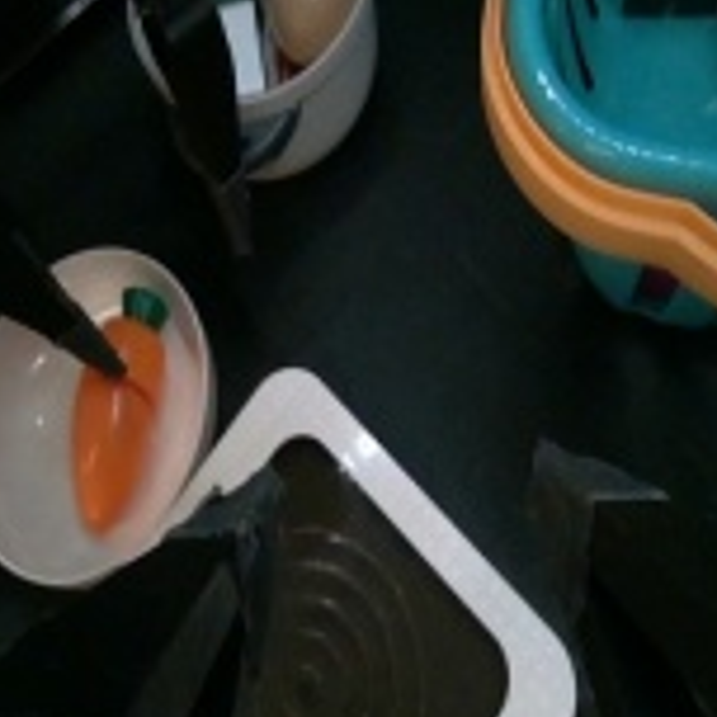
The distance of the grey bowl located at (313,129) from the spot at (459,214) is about 7.4 centimetres.
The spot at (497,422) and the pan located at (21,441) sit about 21.3 centimetres from each other.
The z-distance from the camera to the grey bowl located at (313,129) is 34.5 centimetres.
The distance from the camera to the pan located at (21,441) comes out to 33.7 centimetres.
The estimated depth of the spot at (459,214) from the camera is 34.8 centimetres.
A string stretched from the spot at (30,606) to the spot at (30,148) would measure 19.7 centimetres.
